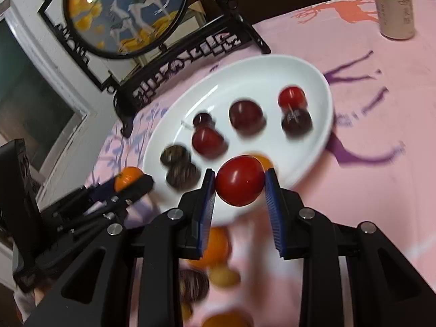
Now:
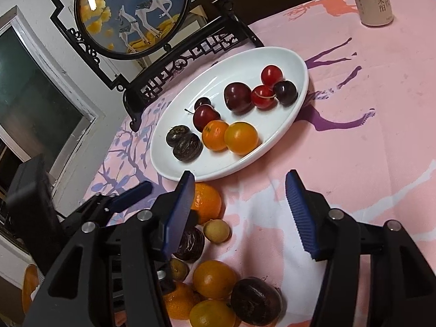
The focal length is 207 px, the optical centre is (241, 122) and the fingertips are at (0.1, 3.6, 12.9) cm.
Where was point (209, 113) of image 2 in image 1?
[211, 137]
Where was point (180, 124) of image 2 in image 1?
[176, 142]
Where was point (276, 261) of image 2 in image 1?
[290, 311]
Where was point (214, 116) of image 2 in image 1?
[217, 141]
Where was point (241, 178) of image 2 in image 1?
[251, 218]
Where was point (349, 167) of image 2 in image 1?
[376, 212]
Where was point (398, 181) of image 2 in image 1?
[424, 231]
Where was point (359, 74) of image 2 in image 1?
[385, 98]
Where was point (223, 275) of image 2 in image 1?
out of view
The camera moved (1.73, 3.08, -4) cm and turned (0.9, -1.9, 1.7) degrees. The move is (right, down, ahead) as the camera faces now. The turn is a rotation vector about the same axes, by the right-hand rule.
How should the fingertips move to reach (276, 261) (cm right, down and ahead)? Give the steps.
Same point in image 1: (290, 311)
Lens distortion: too large to triangulate
Estimated depth: about 14.0 cm
Right of the camera: about 2.9 cm
Down from the camera: about 11.4 cm
Offset = (right, down, depth) - fingertips = (2.9, 11.4, 14.0) - (0.1, 3.6, 12.9) = (2.8, 7.8, 1.1) cm
Between the fingers? no
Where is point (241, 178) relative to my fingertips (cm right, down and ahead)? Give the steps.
Same point in image 1: (251, 218)
Lens distortion: too large to triangulate
Estimated depth: about 21.8 cm
Right of the camera = (x - centre x) * depth / focal length = (241 - 241) * 21.8 / 207 = 0.0 cm
Down from the camera = (y - centre y) * depth / focal length = (178 - 122) * 21.8 / 207 = 5.9 cm
Offset = (right, down, depth) - fingertips = (0.0, 5.9, 21.8) - (0.1, 3.6, 12.9) = (-0.1, 2.3, 8.9) cm
Between the fingers? no
